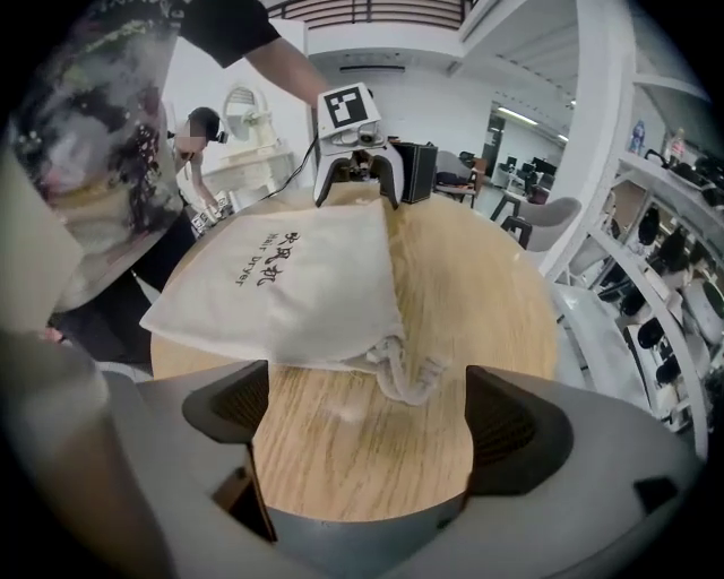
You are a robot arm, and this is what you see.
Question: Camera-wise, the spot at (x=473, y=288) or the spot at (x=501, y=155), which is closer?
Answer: The spot at (x=473, y=288)

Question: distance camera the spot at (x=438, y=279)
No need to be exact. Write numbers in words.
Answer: Eighteen centimetres

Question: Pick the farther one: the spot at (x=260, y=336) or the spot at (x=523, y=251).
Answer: The spot at (x=523, y=251)

